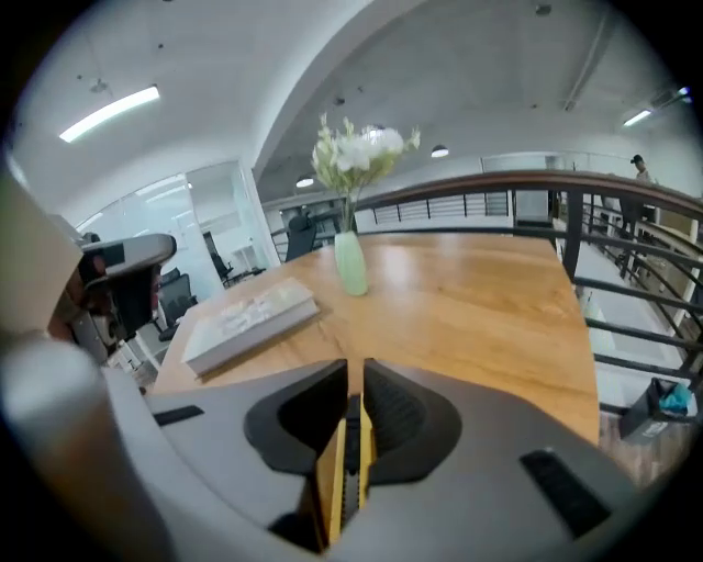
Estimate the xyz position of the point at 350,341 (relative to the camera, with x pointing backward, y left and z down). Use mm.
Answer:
(-249, 4, 97)

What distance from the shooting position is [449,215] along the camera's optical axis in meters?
6.316

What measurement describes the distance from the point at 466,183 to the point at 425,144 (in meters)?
6.596

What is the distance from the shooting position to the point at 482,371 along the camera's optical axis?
0.481 ft

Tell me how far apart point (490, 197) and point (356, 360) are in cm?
775.1

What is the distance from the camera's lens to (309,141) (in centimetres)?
403.0

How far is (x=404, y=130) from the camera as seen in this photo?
4.400 meters

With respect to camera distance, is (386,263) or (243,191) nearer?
(386,263)

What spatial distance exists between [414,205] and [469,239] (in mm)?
8142

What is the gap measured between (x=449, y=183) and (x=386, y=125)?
5.776 meters

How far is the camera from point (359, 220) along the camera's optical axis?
30.296ft

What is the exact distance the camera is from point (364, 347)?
0.233m

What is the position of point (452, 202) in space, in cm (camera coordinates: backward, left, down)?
(-600.5, -411.0, -323.0)

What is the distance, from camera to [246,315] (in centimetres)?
30.6

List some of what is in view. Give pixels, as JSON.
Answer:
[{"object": "utility knife", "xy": [342, 474]}]

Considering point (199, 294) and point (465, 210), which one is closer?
point (199, 294)

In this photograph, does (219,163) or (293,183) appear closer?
(219,163)

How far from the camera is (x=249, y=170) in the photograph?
2.256m
